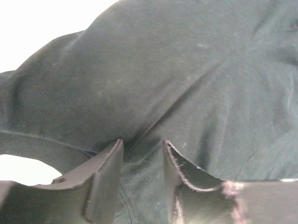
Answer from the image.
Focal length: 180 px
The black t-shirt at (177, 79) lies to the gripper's right.
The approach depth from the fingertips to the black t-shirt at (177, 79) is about 4 centimetres.
